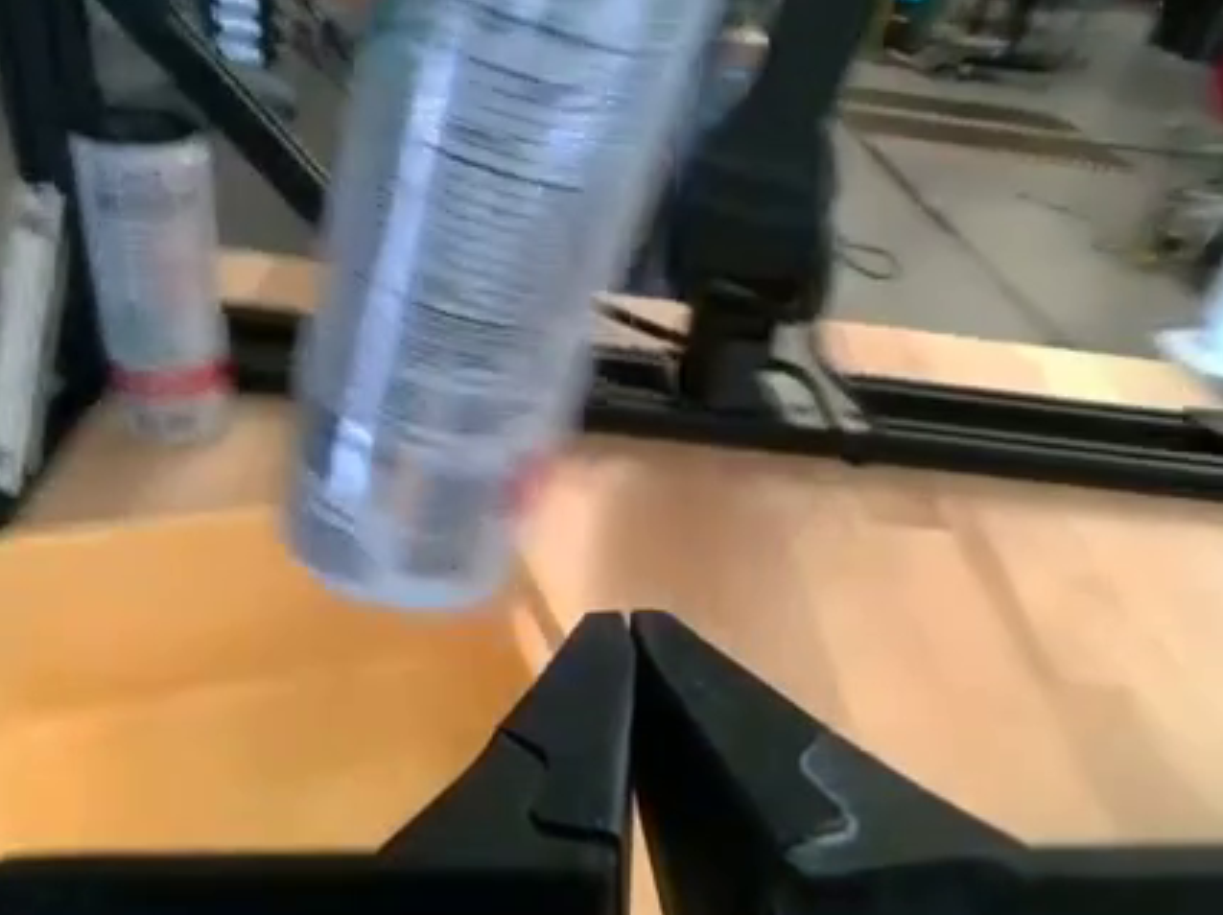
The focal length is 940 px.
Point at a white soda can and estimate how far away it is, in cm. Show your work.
Pixel: (139, 153)
Edges: (136, 110), (170, 439)
Span in pixels = sqrt((170 - 136)^2 + (439 - 110)^2) = 331 px
Physical span ≈ 15.6 cm
Distance from the camera = focal length * physical span / span in pixels = 940 * 15.6 / 331 = 44.3 cm
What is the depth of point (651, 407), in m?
0.548
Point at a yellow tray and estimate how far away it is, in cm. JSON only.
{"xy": [113, 694], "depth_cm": 34.6}
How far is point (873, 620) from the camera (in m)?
0.447
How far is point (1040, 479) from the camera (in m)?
0.566
